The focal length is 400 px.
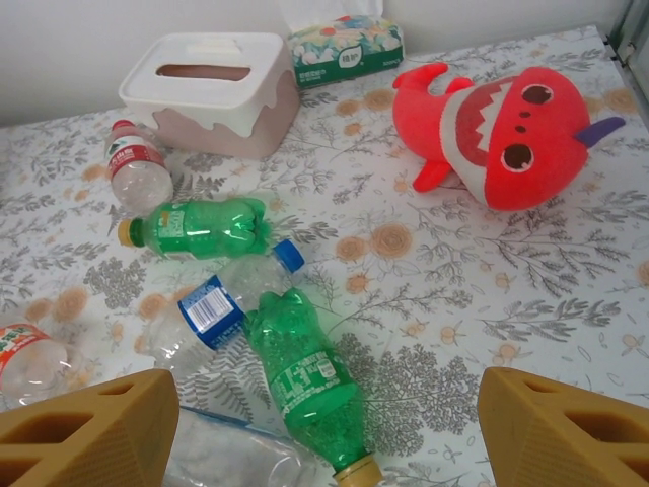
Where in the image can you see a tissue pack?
(345, 41)

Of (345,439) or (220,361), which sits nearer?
(345,439)

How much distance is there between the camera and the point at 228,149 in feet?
1.58

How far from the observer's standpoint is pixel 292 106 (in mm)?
495

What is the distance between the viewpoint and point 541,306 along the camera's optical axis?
332 millimetres

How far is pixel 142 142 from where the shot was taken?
1.528 feet

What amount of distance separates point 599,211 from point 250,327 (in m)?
0.33

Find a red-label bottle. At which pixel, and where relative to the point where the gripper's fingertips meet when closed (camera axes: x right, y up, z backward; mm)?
(138, 167), offset (-201, 114, -332)

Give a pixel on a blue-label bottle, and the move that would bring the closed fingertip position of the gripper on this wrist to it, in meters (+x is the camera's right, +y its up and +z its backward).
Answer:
[219,309], offset (-0.090, -0.022, -0.242)

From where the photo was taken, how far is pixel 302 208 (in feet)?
1.43

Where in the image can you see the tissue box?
(213, 86)

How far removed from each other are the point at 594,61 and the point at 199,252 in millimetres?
486

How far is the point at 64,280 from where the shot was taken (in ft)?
1.51

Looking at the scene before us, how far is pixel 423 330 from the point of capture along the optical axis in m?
0.34

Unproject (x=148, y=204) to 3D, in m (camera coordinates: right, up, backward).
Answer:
(-0.197, 0.042, -0.442)

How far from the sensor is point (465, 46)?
547mm

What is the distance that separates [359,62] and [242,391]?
0.40 m

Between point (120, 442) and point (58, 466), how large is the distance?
0.01m

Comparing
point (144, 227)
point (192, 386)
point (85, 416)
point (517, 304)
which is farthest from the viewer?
point (144, 227)

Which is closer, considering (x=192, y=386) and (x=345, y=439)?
(x=345, y=439)

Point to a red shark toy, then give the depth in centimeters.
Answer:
(497, 127), 32.8 centimeters

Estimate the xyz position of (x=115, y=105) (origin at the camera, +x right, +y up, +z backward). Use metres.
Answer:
(-0.355, 0.232, -0.669)

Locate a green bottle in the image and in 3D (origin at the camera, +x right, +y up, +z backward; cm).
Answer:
[304,381], at (-1.5, -9.9, -28.3)
